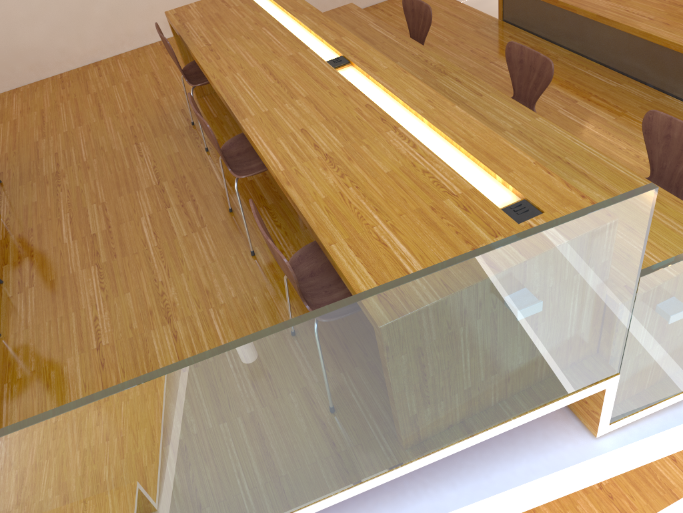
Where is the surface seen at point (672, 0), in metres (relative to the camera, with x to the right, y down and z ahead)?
(2.23, -1.72, 3.98)

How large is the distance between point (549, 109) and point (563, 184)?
2286 millimetres

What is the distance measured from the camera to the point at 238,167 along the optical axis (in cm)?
269

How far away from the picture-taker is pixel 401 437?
178 cm

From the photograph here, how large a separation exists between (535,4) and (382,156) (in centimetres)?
325

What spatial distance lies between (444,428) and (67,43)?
475 centimetres

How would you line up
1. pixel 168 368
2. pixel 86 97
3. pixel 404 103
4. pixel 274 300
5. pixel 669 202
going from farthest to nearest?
pixel 86 97
pixel 274 300
pixel 404 103
pixel 669 202
pixel 168 368

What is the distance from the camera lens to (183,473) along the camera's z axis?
1.54 m

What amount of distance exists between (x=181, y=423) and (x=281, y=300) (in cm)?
114

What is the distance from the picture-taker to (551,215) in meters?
1.72

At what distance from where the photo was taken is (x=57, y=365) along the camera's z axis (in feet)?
8.15

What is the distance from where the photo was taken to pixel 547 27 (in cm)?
457

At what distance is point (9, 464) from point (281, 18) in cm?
284

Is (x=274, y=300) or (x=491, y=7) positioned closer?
(x=274, y=300)

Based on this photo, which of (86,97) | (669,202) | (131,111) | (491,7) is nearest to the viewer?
(669,202)

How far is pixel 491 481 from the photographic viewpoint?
2.14m

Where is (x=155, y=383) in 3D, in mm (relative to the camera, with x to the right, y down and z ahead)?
(-414, 283, 1319)

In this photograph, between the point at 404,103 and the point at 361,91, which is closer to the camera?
the point at 404,103

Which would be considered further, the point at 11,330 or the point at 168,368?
the point at 11,330

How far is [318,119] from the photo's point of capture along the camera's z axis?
241 cm

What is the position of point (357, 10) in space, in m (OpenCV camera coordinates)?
(0.11, -1.72, 4.14)

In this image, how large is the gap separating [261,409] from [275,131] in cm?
127

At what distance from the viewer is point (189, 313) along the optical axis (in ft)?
8.46
